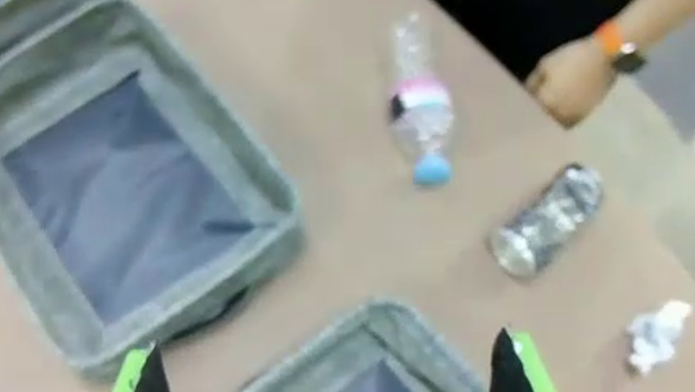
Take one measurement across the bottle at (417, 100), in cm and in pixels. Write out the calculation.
Actual span: about 5.4 cm
Endpoints: (392, 100), (450, 100)
Span in the image = 450 - 392 = 58 px
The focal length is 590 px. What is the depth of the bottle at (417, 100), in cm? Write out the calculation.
Distance from the camera = focal length * actual span / span in the image = 590 * 5.4 / 58 = 54.9 cm
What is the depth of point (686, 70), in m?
1.860
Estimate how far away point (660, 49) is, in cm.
190.0
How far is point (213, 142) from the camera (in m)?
0.534
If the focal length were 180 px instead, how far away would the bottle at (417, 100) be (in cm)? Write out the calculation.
Distance from the camera = focal length * actual span / span in the image = 180 * 5.4 / 58 = 16.8 cm
